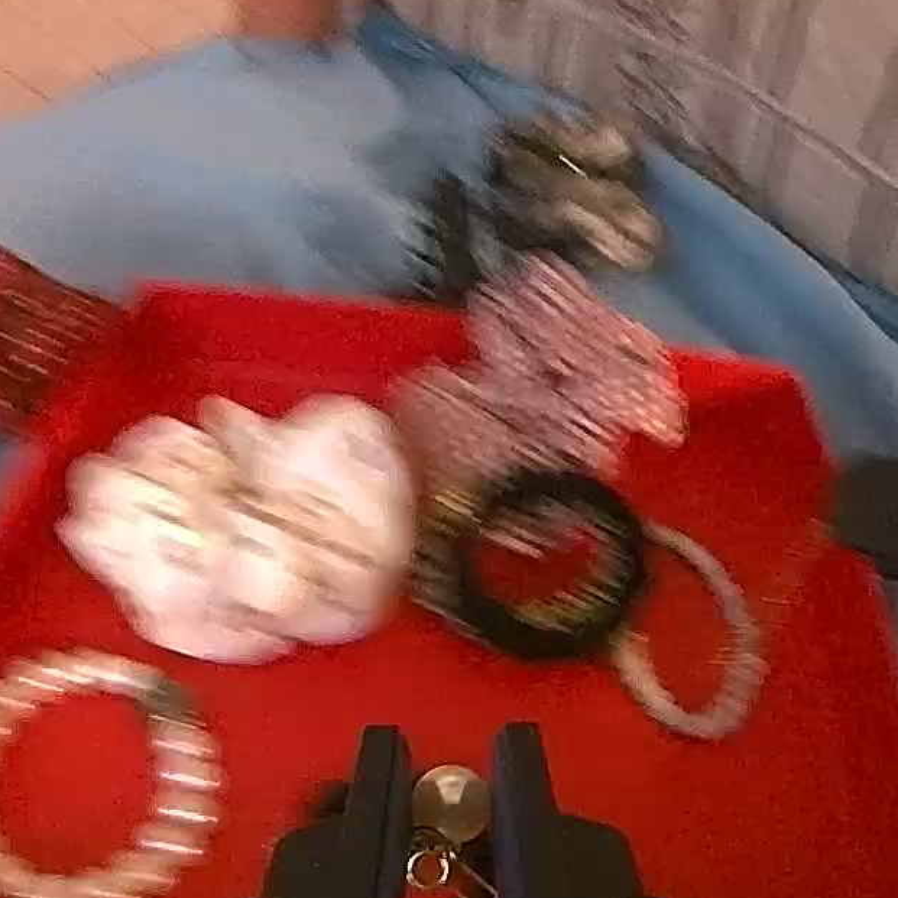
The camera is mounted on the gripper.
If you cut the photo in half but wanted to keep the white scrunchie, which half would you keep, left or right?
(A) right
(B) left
B

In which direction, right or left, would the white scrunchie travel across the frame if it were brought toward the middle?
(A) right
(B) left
A

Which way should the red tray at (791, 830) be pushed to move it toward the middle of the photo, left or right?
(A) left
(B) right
A

